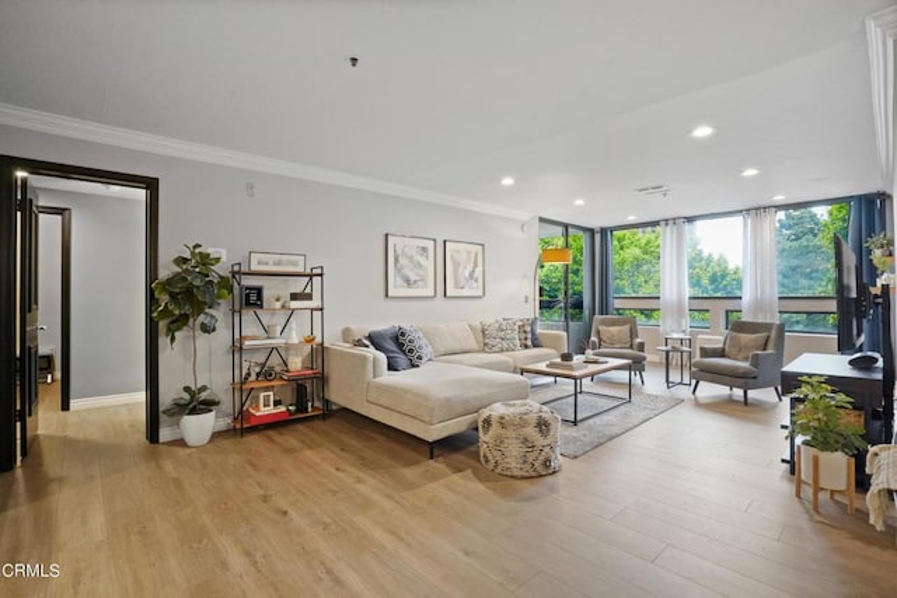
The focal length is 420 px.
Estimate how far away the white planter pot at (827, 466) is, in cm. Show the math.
Endpoints: (800, 466), (848, 466)
True size ≈ 26.4 cm
Size in the image = 848 − 800 = 48 px
Depth = focal length × true size / size in the image = 420 × 26.4 / 48 = 231.0 cm
